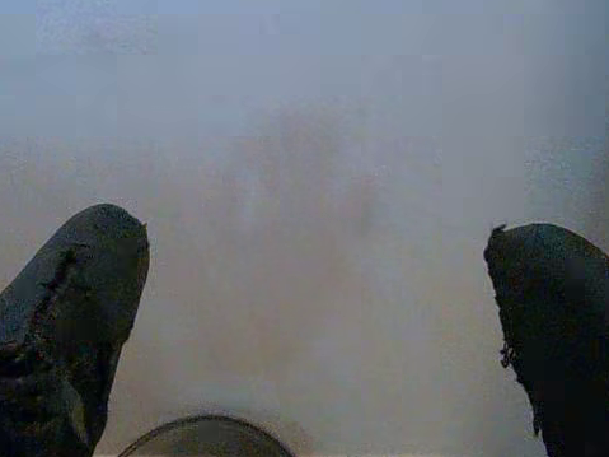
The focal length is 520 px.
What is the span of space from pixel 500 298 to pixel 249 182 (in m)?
0.266

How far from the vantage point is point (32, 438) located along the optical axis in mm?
61

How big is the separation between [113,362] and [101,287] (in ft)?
0.039

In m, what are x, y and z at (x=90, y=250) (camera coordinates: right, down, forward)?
(-0.033, 0.003, 0.079)

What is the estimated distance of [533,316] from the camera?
0.293 feet

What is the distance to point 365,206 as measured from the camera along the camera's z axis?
14.39 inches

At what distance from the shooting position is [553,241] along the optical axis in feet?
0.292

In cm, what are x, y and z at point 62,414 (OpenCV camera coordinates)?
(-3.0, 2.3, 6.4)

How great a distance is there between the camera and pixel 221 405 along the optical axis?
0.578m

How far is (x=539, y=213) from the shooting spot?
13.98 inches

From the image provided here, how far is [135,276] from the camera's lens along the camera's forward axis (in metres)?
0.093

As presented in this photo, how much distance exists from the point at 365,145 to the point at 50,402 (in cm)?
28.2

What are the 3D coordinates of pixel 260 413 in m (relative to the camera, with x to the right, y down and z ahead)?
(-0.051, 0.205, 0.587)

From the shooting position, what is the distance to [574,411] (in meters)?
0.079

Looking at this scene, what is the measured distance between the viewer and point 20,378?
0.060 m
